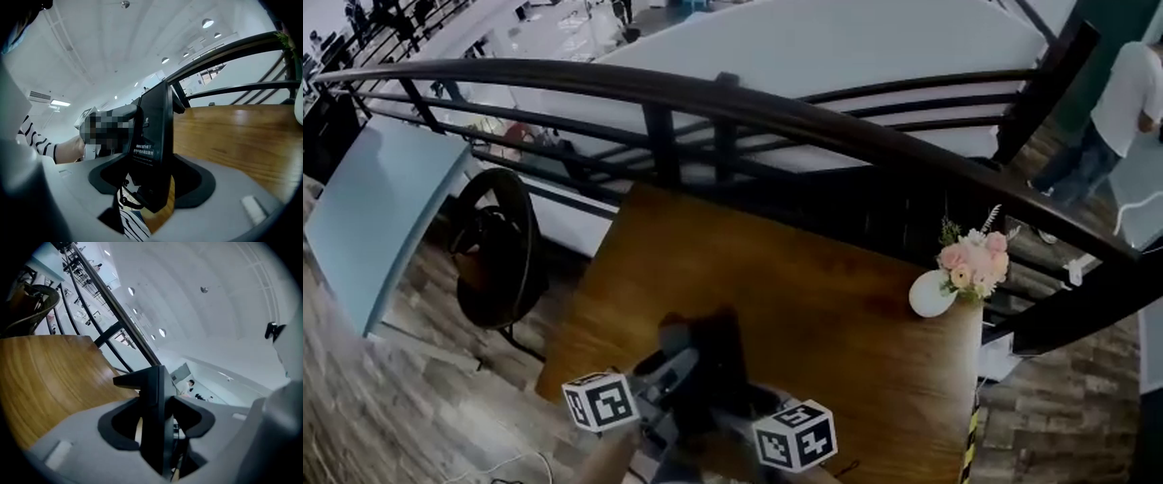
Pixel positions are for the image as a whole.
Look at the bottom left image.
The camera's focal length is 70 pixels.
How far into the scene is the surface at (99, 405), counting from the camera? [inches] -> I'd say 9.9 in.
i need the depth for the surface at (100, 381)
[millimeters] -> Roughly 351 mm from the viewpoint.
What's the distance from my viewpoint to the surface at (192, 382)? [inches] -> I'd estimate 104.5 in.
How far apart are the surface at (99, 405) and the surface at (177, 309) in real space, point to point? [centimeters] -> It comes to 482.7 cm.
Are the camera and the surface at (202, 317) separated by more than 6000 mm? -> No.
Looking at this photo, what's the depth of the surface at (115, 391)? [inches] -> It's roughly 17.0 in from the lens.
